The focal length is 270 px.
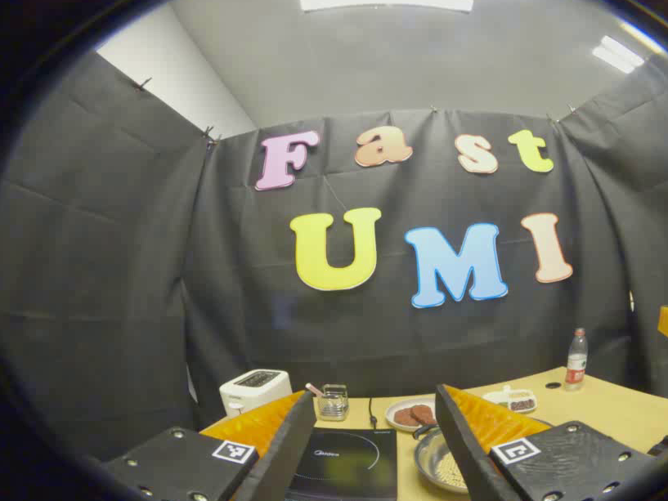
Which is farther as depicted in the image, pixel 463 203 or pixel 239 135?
pixel 239 135

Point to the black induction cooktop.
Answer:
(343, 474)

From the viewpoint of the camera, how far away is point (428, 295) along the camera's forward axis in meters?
0.90

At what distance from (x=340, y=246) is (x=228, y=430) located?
93.2 centimetres

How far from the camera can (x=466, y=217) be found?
3.101 ft

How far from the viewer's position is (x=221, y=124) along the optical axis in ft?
6.62

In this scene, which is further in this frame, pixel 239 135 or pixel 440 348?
pixel 239 135

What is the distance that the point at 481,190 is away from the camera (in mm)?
963

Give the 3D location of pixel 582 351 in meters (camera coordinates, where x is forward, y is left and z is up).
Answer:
(0.470, -0.755, -0.353)

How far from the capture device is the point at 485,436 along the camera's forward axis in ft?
0.23

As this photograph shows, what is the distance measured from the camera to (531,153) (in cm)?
95.4

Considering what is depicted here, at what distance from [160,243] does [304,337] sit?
2.526ft

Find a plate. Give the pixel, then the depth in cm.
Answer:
(395, 419), 58.8 cm

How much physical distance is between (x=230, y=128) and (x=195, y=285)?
6.328 feet

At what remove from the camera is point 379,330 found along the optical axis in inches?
35.39

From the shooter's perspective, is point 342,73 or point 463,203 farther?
point 342,73

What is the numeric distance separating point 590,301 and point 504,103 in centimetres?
244.9

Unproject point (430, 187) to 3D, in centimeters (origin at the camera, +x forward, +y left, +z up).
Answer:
(101.2, -39.5, 30.6)

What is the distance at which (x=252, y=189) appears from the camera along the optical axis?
1.17 m
